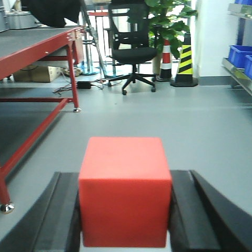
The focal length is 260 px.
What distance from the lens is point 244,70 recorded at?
2316mm

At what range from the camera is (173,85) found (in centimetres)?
324.1

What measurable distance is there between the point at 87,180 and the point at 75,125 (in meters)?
2.37

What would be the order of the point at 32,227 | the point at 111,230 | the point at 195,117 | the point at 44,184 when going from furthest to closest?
the point at 195,117, the point at 44,184, the point at 111,230, the point at 32,227

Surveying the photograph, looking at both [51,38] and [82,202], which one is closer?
[82,202]

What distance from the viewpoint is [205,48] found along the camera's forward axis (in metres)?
3.00

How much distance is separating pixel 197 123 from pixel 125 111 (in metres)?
0.72

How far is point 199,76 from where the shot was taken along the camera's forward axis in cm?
316.6

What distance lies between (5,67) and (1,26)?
1.43 m

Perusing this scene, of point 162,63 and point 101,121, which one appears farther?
point 162,63

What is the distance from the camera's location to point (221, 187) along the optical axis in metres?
1.57

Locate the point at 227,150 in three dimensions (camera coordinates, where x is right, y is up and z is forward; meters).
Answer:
(0.730, -0.174, 1.910)

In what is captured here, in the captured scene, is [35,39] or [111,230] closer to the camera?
[111,230]

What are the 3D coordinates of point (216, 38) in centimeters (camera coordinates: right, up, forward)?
(101.0, 99.0, 292.7)

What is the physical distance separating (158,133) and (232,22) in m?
1.61

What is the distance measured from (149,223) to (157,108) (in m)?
2.58

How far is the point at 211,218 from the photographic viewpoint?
8.4cm

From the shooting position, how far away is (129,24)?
10.712 feet

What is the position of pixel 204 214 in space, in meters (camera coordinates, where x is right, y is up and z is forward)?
(0.026, -0.030, 0.090)

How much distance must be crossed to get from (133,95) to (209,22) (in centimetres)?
115.3

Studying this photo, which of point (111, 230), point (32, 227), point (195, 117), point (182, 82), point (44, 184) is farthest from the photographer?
point (182, 82)

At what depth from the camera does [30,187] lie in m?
1.67

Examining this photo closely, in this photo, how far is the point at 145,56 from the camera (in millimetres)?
2894
